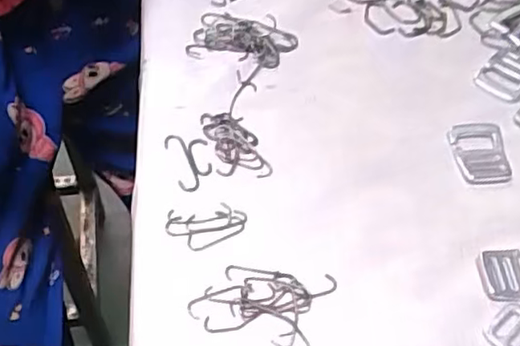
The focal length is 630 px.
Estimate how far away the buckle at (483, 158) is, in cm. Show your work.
Endpoints: (450, 128), (511, 179)
True size ~ 5.2 cm
Apparent size = sqrt((511 - 450)**2 + (179 - 128)**2) = 80 px
Depth = focal length * true size / apparent size = 630 * 5.2 / 80 = 41.0 cm
